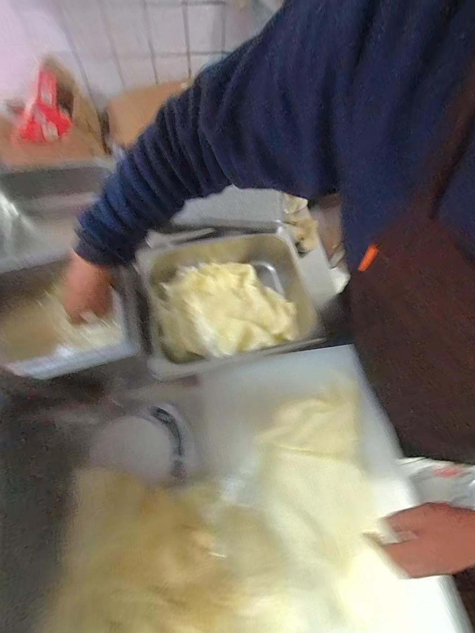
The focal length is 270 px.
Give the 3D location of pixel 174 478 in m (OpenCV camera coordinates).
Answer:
(-0.106, 0.275, 0.456)

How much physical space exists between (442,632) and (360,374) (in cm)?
43.8

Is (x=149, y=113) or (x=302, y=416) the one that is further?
(x=149, y=113)

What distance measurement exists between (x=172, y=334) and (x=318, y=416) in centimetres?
32.9

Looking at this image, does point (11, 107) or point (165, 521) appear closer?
point (165, 521)

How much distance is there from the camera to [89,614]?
327 millimetres

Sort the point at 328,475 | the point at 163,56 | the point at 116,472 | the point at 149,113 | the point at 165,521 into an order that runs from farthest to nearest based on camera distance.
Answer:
1. the point at 149,113
2. the point at 163,56
3. the point at 328,475
4. the point at 116,472
5. the point at 165,521

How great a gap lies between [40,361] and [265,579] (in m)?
0.48

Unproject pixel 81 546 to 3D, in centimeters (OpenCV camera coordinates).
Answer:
(-20.4, 30.2, 35.3)

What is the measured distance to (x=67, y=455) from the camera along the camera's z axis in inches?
17.24

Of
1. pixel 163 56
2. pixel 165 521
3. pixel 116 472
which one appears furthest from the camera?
pixel 163 56

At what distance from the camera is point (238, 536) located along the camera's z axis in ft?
1.42

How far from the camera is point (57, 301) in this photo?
1.767 feet

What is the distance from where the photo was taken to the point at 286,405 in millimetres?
529

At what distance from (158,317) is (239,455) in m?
0.30

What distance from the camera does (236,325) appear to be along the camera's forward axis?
1.769ft

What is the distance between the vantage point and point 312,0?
839mm

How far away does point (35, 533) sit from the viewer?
354 millimetres

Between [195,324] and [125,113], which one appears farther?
[125,113]

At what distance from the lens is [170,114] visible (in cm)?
30.7

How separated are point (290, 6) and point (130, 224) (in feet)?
3.18

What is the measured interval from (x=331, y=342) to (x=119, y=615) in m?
0.54

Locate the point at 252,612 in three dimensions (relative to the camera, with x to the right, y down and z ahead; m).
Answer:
(0.022, 0.444, 0.404)
